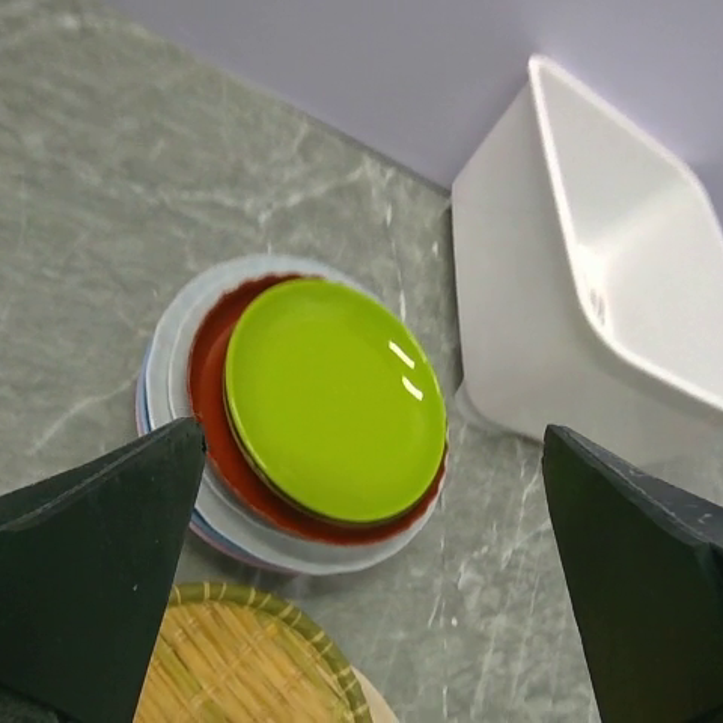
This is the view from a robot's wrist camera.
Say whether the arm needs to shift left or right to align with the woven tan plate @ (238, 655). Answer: Left
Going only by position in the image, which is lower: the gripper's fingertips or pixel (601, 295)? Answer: The gripper's fingertips
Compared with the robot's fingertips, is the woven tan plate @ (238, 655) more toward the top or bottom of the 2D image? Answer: Bottom
